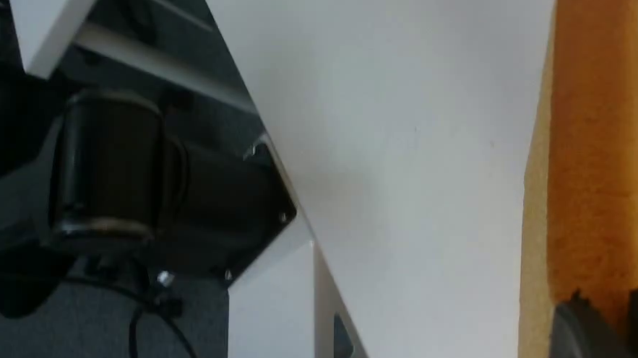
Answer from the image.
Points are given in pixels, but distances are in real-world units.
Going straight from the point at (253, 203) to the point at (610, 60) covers 39.6 centimeters.
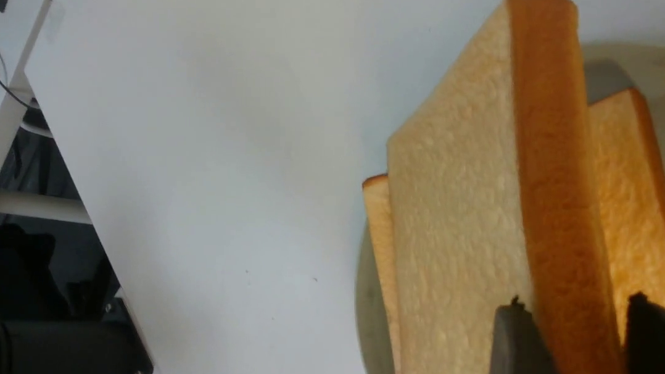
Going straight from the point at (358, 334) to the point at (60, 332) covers 24.5 centimeters.
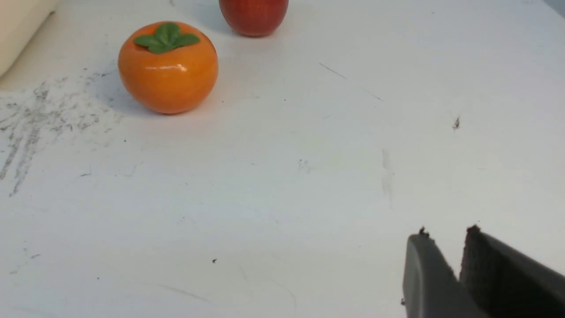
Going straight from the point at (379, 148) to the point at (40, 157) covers 26.7 centimeters.
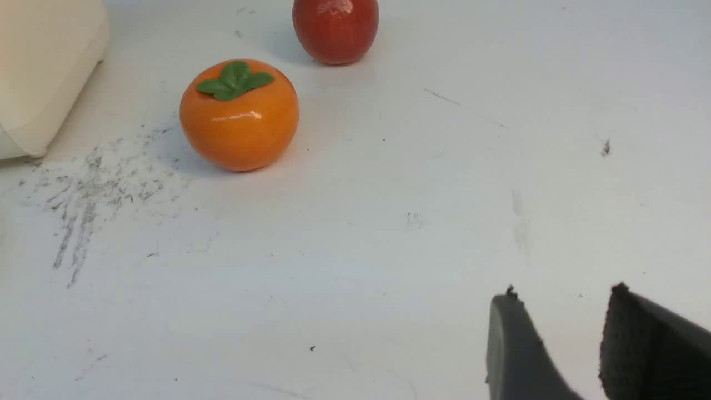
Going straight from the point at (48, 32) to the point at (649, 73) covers 48.5 centimeters.
